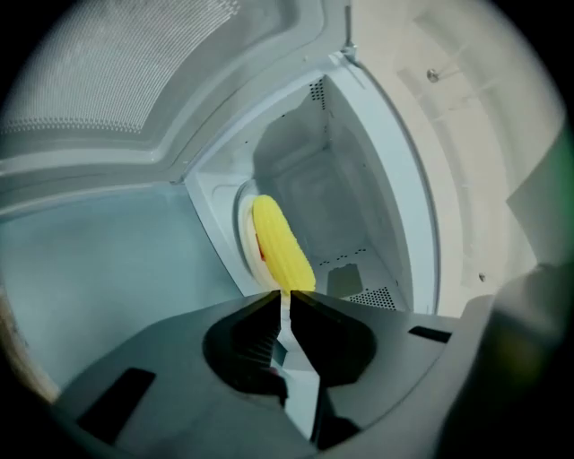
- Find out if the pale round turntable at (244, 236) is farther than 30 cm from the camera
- no
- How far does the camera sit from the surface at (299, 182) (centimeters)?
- 36.0 cm
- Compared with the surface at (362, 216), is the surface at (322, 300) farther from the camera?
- no
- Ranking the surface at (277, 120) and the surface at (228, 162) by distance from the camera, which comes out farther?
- the surface at (228, 162)
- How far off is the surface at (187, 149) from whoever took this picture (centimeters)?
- 11.0 cm
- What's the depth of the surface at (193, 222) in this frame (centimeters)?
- 16.6 cm
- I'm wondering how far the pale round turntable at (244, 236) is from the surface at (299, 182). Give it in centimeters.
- 25.1 cm
